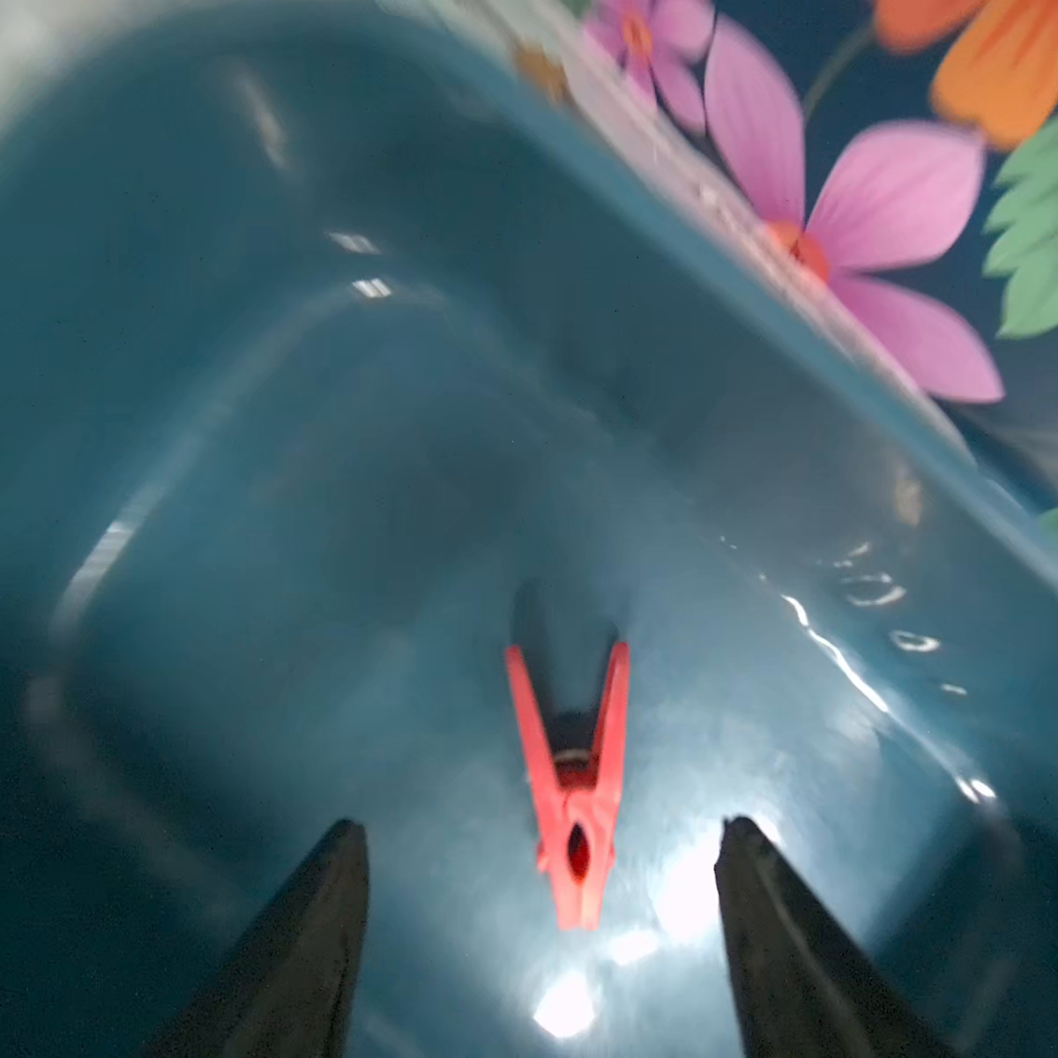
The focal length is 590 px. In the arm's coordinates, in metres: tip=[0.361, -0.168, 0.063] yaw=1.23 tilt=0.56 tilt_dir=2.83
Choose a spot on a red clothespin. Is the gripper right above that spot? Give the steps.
Red clothespin: at (568, 788)
Spot straight below the gripper: (533, 772)
Gap right in the image ≈ 0.008 m
Gap up in the image ≈ -0.004 m
Image right, in the arm's axes = (cos(yaw), sin(yaw)) = (cos(1.23), sin(1.23)) = (0.334, 0.942)
Image up, in the arm's axes = (-sin(yaw), cos(yaw)) = (-0.942, 0.334)
Move = gap right × image right + gap up × image up = 0.008 × (0.334, 0.942) + (-0.004) × (-0.942, 0.334) = (0.006, 0.006) m
Target = tip + move = (0.361, -0.168) + (0.006, 0.006) = (0.367, -0.162) m
Length of the move = √(0.006² + 0.006²) = 0.008 m
Lined up (within 0.02 m)? 0.008 < 0.02, so yes
